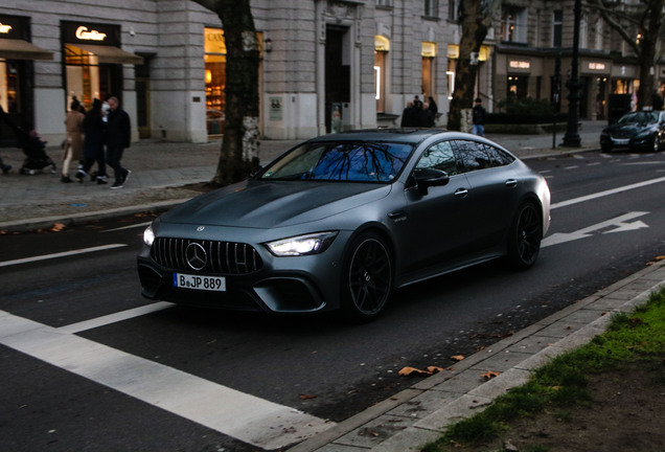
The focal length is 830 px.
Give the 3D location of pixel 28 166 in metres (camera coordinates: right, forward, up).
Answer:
(-6.91, 19.00, 1.34)

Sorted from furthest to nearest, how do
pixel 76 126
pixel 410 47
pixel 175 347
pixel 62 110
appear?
pixel 410 47 → pixel 62 110 → pixel 76 126 → pixel 175 347

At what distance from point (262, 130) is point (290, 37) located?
13.1ft

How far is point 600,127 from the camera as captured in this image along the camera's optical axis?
51.8m

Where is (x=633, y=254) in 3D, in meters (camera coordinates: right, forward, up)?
(3.60, 10.01, -0.34)

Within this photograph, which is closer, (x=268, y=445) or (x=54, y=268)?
(x=268, y=445)

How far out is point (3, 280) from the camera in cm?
855

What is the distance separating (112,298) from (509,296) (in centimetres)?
371

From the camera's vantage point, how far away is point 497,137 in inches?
1535

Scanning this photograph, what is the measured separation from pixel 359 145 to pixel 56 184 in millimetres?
11362

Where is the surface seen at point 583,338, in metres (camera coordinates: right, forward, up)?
(1.69, 5.62, -0.76)

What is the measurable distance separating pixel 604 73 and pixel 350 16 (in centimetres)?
3235

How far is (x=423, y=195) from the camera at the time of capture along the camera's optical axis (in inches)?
289

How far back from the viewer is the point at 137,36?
30234 millimetres

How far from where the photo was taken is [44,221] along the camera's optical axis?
12.7 meters

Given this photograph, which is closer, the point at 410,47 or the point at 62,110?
the point at 62,110

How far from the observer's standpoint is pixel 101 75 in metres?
29.1

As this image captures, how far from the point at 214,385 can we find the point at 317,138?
3568 mm

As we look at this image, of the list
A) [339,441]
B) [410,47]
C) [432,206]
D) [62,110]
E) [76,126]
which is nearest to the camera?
[339,441]

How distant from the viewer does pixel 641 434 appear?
393cm

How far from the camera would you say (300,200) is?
670 cm

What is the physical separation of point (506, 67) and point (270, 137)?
2617 cm

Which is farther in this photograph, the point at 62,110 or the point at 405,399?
the point at 62,110
